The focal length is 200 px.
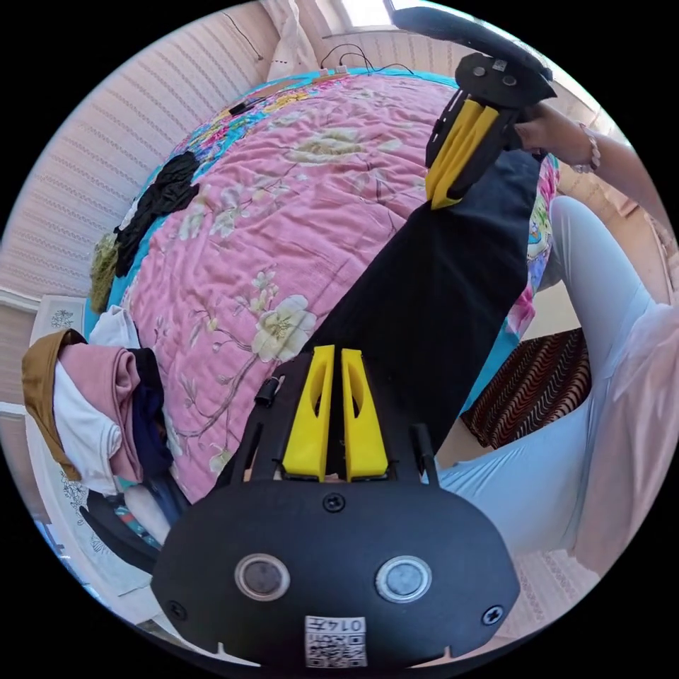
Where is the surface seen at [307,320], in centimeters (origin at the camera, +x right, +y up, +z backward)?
(-4.8, 3.6, -28.0)

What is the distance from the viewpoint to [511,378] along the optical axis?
510mm

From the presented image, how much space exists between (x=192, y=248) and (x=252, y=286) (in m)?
0.264

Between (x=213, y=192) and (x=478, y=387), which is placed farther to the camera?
(x=213, y=192)

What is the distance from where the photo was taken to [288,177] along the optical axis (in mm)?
345

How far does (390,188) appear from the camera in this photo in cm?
28.3

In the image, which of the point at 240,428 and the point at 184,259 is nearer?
the point at 240,428

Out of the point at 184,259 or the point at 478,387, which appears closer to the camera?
the point at 478,387

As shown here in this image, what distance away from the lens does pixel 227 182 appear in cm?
37.8

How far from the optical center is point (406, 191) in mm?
275

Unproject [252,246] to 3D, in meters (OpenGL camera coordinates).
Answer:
(-0.170, 0.189, -0.331)

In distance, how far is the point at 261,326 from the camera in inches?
11.55

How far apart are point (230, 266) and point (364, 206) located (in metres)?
0.268

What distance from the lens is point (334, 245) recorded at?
0.287 m

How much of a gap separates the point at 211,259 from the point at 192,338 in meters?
0.170

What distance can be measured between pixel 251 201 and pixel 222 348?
339mm

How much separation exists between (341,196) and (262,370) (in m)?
0.326

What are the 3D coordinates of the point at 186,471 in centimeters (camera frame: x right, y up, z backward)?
(-34.2, -27.6, -30.6)

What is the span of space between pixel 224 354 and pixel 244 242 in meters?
0.221

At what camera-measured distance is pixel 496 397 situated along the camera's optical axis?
1.778 feet

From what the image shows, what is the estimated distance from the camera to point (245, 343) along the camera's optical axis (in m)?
0.295
